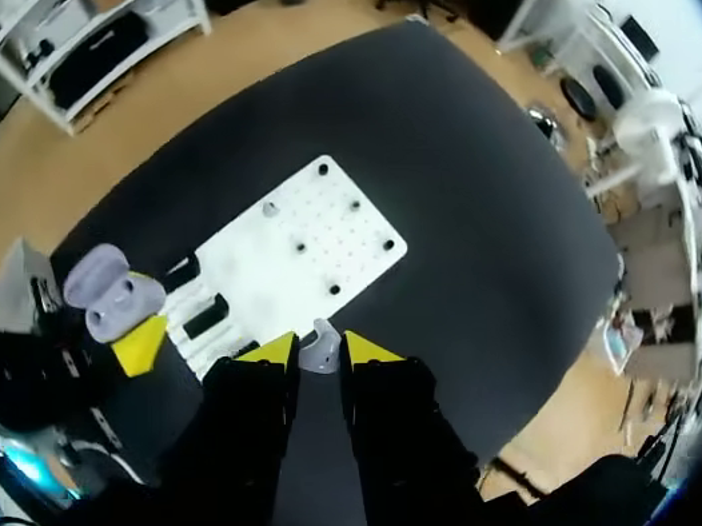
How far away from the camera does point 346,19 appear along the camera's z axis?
4.252 ft

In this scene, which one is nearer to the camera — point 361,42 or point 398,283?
point 398,283

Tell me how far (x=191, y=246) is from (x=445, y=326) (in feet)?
1.082

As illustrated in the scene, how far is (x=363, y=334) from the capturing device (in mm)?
321

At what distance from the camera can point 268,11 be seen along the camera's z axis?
1264 millimetres

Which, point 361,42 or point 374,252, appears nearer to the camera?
point 374,252

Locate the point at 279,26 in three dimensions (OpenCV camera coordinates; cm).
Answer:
(-41.6, -145.5, 124.7)

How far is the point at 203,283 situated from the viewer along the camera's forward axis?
0.993 feet

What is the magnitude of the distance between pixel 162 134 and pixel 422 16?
6.057ft

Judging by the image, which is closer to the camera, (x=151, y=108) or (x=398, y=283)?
(x=398, y=283)

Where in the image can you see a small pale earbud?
(316, 350)

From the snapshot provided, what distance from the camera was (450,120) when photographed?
374 millimetres

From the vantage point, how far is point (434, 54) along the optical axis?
396 mm

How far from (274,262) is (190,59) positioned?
1.714 meters

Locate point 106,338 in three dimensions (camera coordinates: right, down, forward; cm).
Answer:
(-12.7, 4.5, 10.4)

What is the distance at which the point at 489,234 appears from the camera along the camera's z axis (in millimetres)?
353

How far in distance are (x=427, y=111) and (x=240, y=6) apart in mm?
1986

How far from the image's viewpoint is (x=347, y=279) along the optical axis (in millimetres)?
321
